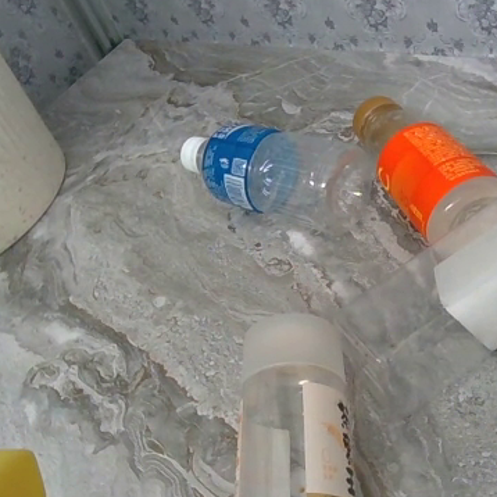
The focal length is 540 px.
If one person said the white cap at [281, 340] is left of the orange-label bottle at [424, 161] and another said the orange-label bottle at [424, 161] is left of the white cap at [281, 340], which claim would be wrong, the first claim or the second claim? The second claim.
Imagine a barrier running down the left edge of the frame. Which would be nearer to it sideways, the white cap at [281, 340] or the orange-label bottle at [424, 161]? The white cap.
If you pan a magnifier downward starting at the photo's top edge, which of the orange-label bottle at [424, 161] or the white cap at [281, 340] does it pass over first? The orange-label bottle.
